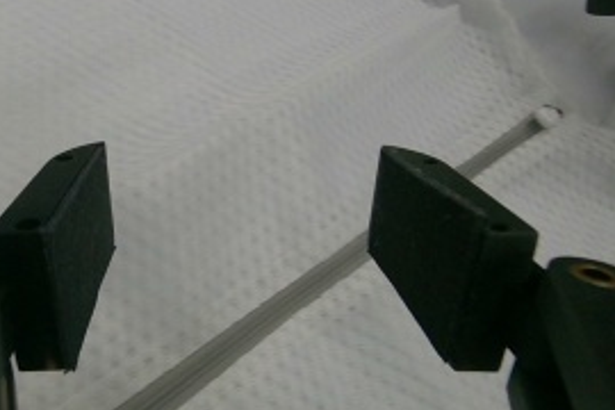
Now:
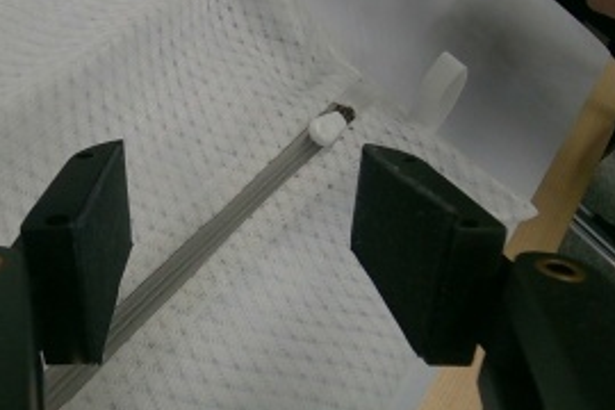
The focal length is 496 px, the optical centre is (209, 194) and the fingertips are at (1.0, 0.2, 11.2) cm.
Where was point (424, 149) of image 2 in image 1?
out of view
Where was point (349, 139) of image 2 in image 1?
[560, 129]
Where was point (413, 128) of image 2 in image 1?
[609, 130]
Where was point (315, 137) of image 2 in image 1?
[541, 120]
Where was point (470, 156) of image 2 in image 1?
out of view
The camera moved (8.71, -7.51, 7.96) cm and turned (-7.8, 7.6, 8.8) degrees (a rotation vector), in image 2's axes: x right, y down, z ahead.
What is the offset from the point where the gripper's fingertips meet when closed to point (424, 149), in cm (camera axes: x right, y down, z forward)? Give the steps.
In image 1: out of view, so can't triangulate
Estimated depth ≈ 20.1 cm
Right of the camera = (x - centre x) × depth / focal length = (424 - 209) × 20.1 / 496 = 8.7 cm
Down from the camera = (y - centre y) × depth / focal length = (149 - 194) × 20.1 / 496 = -1.8 cm
Offset = (right, down, depth) - fingertips = (8.7, -1.8, 20.1) - (1.0, 0.2, 11.2) = (7.7, -2.0, 8.9) cm
Would closing now pinch that exact spot? no
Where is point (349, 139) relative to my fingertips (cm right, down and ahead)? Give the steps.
In image 1: (560, 129)
Lens distortion: small
With the camera's turn undone = (560, 129) rotated by (7.8, -7.6, -8.8) degrees = (461, 20)
Shift in y = 20 - 139 = -119 px
Pixels from centre = 20 - 194 = -174 px
Depth = (focal length × move down - pixels from centre × move ahead) / shift = (496 × (-7.51) - (-174) × 7.96) / (-119) = (-3724.96 - (-1385.04)) / (-119) = -2339.92 / (-119) = 19.7 cm
Right of the camera = (x - centre x) × depth / focal length = (349 - 209) × 19.7 / 496 = 5.6 cm
Down from the camera = (y - centre y) × depth / focal length = (139 - 194) × 19.7 / 496 = -2.2 cm
Offset = (right, down, depth) - fingertips = (5.6, -2.2, 19.7) - (1.0, 0.2, 11.2) = (4.6, -2.4, 8.5) cm
Would closing now pinch that exact spot? no
